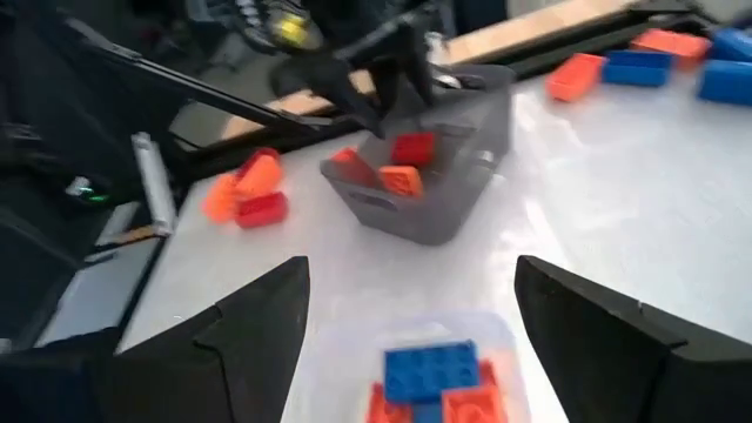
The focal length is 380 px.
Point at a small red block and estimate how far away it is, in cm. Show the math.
Position in the image: (262, 210)
Endpoints: (235, 217), (287, 204)
Apparent span = √((287 − 235)² + (217 − 204)²) = 54 px
Real span ≈ 6.8 cm
Depth = focal length × real span ÷ apparent span = 380 × 6.8 ÷ 54 = 47.9 cm
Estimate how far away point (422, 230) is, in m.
0.361
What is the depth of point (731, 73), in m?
0.350
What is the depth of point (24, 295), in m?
1.661
